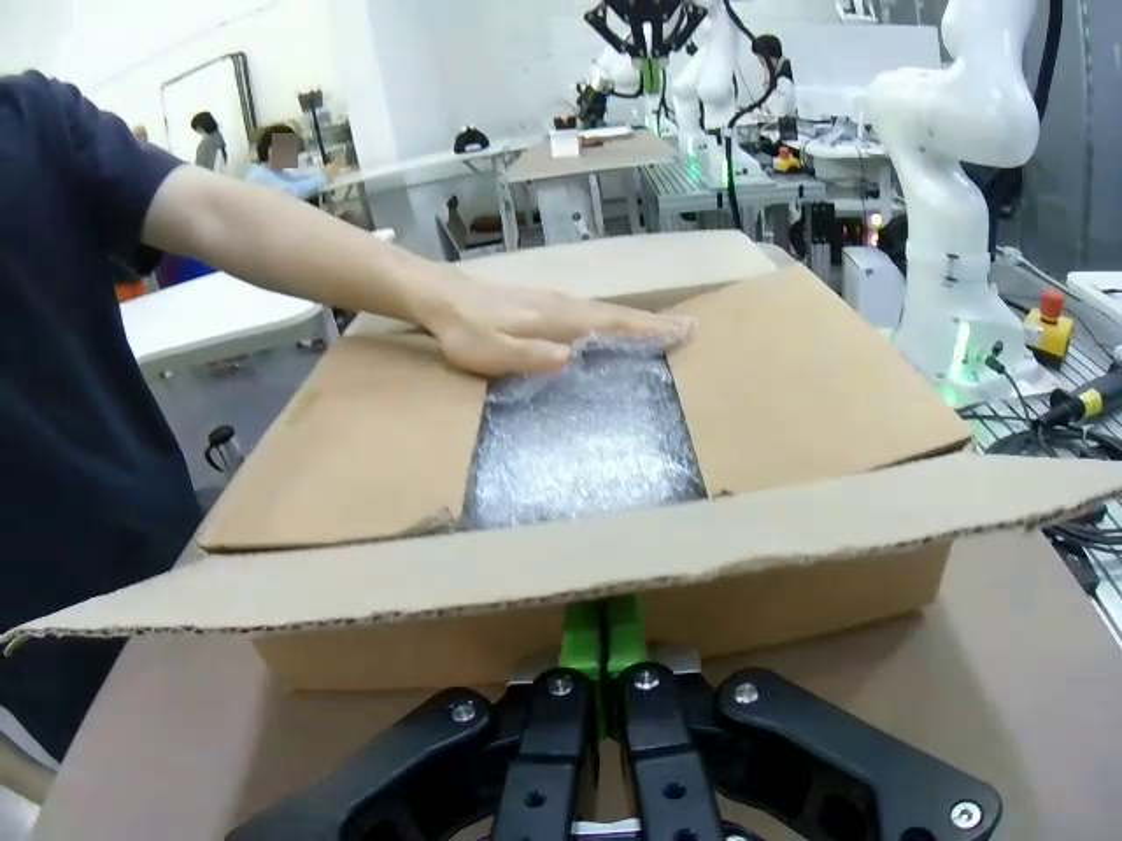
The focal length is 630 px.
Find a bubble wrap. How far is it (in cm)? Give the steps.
Pixel: (586, 438)
Endpoints: (478, 443), (681, 413)
Span in the image = √((681 − 478)² + (443 − 413)²) = 205 px
Physical span ≈ 9.6 cm
Distance = focal length × physical span / span in the image = 630 × 9.6 / 205 = 29.5 cm
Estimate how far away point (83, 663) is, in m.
0.39
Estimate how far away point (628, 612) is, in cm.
13.3
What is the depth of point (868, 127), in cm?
197.2
